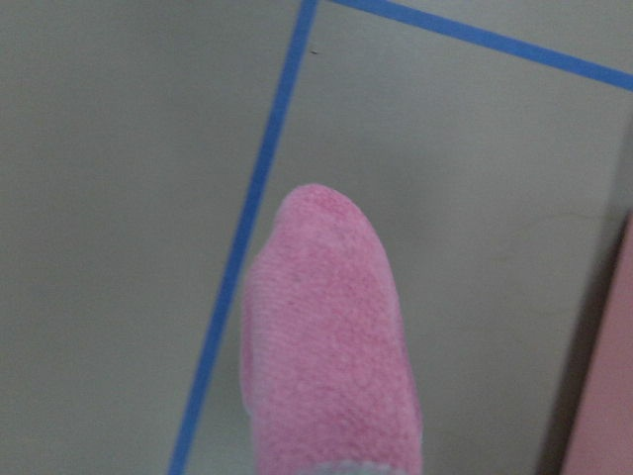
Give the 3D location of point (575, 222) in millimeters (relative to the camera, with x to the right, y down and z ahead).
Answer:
(171, -9, 303)

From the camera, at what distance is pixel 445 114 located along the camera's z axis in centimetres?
29.4

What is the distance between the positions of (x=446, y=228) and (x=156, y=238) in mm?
186

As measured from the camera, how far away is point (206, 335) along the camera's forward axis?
29.3 centimetres

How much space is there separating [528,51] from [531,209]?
0.101 meters

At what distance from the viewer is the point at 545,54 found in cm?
29.5

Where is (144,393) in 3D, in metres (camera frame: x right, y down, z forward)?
(-0.111, 0.101, 0.293)

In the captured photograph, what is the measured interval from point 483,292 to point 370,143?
12.3cm

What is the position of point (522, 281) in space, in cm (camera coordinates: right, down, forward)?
(13.6, 3.0, 30.3)

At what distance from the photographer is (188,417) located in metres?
0.294

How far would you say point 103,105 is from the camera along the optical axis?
0.281m

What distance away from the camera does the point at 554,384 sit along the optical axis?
1.010 ft

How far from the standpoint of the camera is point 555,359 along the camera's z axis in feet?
1.007

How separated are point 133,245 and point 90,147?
0.215 feet

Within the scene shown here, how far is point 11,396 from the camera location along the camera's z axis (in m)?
0.287

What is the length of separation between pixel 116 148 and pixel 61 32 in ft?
0.252

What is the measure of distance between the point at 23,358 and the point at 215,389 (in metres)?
0.121

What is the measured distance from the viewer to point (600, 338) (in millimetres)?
301
